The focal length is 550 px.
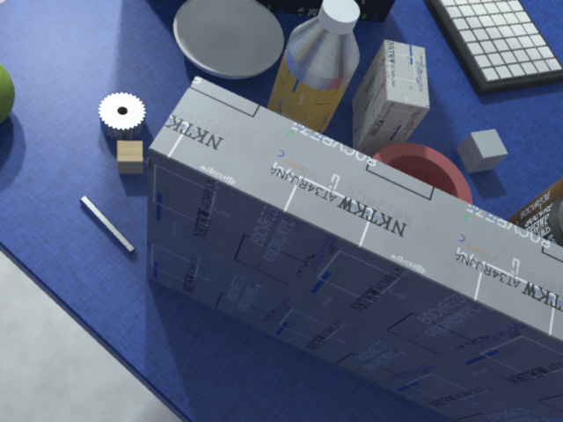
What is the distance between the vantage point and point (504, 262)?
11.82 inches

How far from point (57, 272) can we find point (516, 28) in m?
0.59

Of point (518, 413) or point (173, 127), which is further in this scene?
point (518, 413)

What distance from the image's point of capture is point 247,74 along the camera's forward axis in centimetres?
53.8

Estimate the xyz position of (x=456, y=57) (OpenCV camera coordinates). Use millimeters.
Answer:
(206, -181, 651)

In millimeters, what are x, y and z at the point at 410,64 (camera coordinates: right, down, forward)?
(117, -133, 502)

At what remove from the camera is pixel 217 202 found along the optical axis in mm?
303

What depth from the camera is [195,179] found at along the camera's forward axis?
29.2 cm

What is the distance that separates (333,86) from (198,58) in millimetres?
167

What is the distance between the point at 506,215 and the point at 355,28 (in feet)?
0.89

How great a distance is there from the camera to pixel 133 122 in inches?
19.40

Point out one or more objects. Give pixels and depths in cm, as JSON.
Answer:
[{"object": "box", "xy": [390, 98], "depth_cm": 47.9}, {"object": "cube", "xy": [130, 156], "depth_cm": 47.8}, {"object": "block", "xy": [481, 150], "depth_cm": 55.6}, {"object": "bottle", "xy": [318, 66], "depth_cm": 45.0}]

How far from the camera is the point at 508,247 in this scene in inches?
12.02

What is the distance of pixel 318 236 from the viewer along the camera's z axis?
29.2cm

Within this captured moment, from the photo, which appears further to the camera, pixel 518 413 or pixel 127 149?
pixel 127 149

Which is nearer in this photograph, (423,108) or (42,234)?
(42,234)

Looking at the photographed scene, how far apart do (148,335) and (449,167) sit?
0.31 meters

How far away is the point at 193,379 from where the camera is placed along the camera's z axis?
42.8 centimetres
